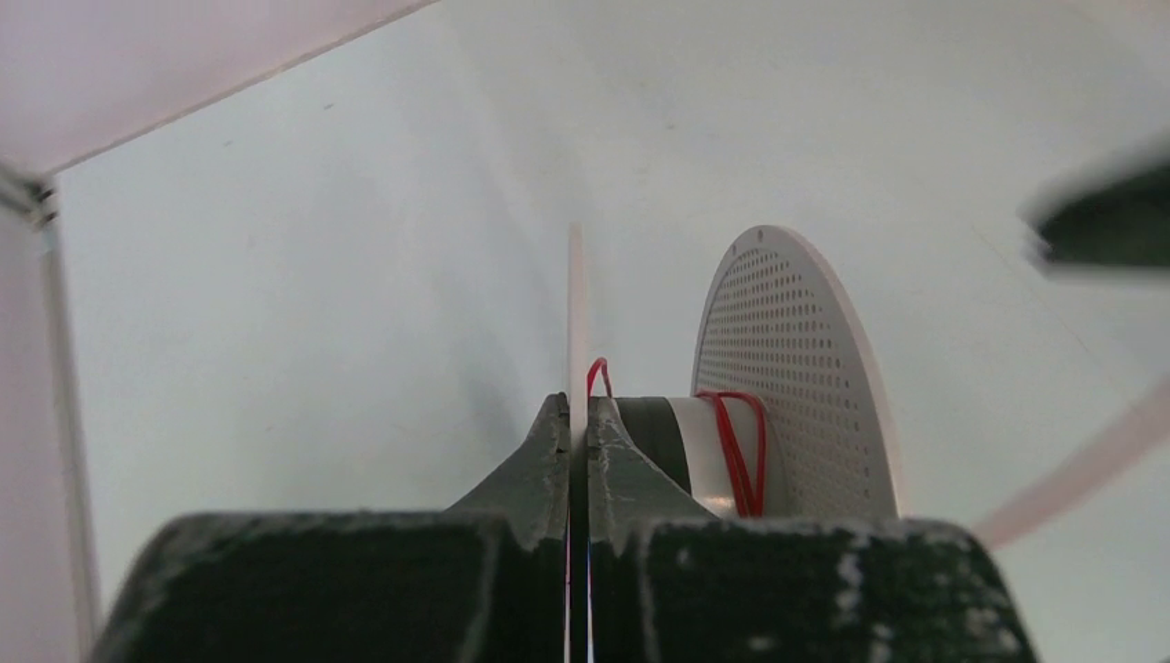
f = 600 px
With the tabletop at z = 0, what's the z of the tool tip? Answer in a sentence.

I'd estimate 256mm.

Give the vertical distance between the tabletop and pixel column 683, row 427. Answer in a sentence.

It's 220mm up.

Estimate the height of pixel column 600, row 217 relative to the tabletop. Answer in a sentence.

Its height is 0mm.

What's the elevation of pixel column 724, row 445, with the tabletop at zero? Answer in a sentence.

It's 224mm up.

